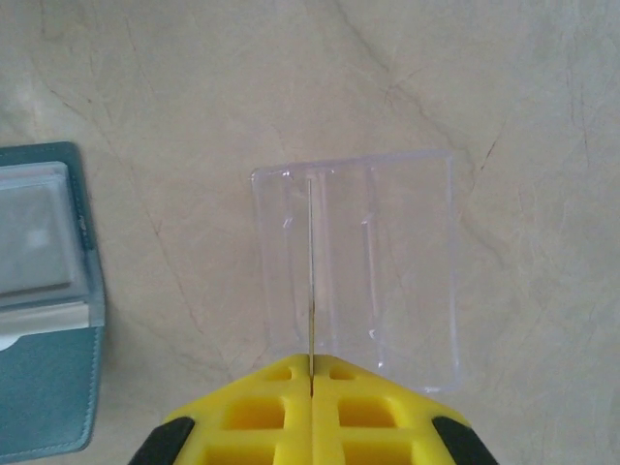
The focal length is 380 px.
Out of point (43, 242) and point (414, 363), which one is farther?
point (414, 363)

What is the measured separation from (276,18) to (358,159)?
0.280ft

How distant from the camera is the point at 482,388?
0.234 meters

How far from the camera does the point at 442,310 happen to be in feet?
0.741

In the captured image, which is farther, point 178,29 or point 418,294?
point 418,294

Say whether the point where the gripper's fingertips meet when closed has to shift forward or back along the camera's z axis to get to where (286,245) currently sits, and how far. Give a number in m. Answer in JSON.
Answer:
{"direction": "forward", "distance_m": 0.121}

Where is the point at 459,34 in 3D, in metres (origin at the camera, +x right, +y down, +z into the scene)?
(0.085, -0.110, 0.207)

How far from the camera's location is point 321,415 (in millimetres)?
64

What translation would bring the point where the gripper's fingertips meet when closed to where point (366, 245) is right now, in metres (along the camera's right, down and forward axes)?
(0.033, -0.028, 0.124)

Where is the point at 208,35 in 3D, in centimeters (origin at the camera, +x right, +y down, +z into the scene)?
(-5.0, -10.4, 19.7)

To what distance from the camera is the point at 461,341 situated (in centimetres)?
22.9

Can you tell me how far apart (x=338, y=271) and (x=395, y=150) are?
75 millimetres

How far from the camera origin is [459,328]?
22.8 centimetres

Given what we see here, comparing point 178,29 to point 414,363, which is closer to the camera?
point 178,29

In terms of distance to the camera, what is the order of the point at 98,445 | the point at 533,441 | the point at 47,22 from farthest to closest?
the point at 533,441, the point at 98,445, the point at 47,22

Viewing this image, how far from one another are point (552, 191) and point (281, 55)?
17.5 centimetres

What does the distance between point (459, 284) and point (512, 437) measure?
109 mm

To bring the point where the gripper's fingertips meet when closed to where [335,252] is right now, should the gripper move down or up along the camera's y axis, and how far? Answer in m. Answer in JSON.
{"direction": "up", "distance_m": 0.025}

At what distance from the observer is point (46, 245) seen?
0.191m

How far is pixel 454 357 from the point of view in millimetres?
230

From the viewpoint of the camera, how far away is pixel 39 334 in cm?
19.6

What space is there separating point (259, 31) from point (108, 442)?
24.5cm

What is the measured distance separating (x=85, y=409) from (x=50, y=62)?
17.7 centimetres

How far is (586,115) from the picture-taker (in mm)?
219

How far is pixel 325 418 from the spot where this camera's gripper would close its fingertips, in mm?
30

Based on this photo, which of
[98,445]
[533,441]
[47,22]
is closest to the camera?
[47,22]

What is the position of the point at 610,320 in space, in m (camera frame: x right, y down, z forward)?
(0.191, 0.054, 0.236)
